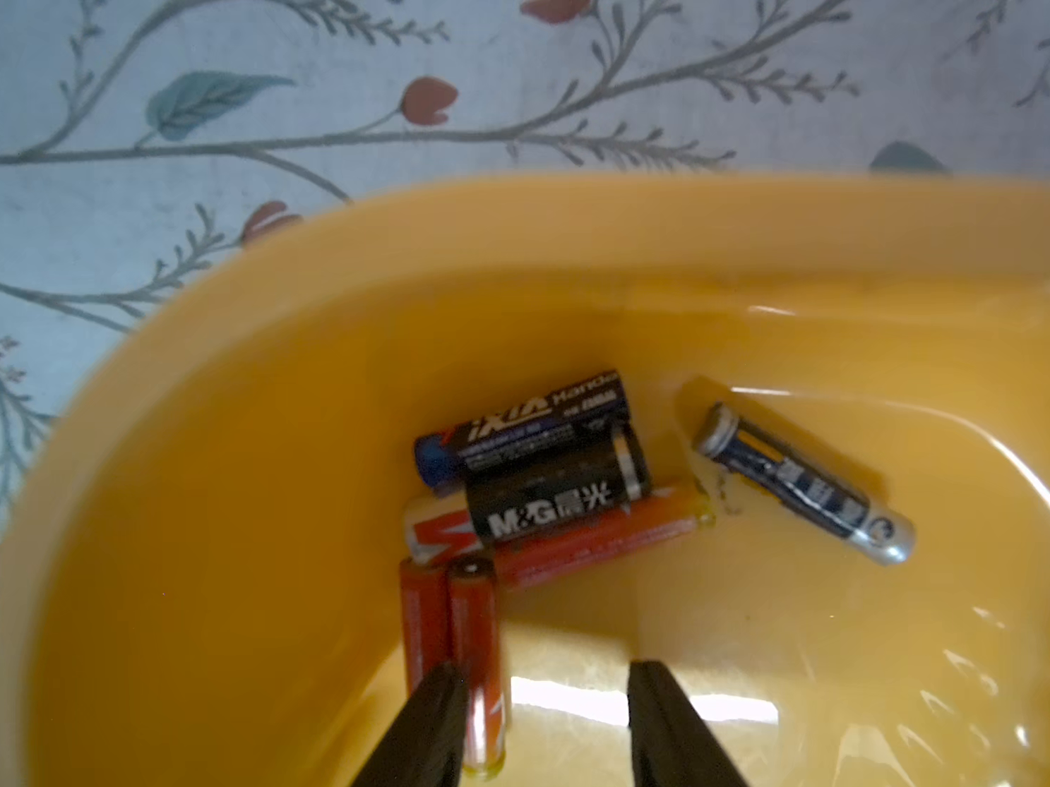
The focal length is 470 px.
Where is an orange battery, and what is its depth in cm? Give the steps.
Pixel: (476, 651)
Opposite edges: (468, 554), (487, 777)
Span in the image = √((487 - 468)² + (777 - 554)²) = 224 px
Actual span ≈ 4.5 cm
Depth = focal length · actual span / span in the image = 470 · 4.5 / 224 = 9.4 cm
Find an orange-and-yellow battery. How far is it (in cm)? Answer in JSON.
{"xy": [424, 592], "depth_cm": 9.2}
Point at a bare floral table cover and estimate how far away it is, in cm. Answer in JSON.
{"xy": [133, 133], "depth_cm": 9.7}
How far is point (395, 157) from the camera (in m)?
0.094
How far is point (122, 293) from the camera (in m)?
0.102
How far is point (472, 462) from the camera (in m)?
0.090
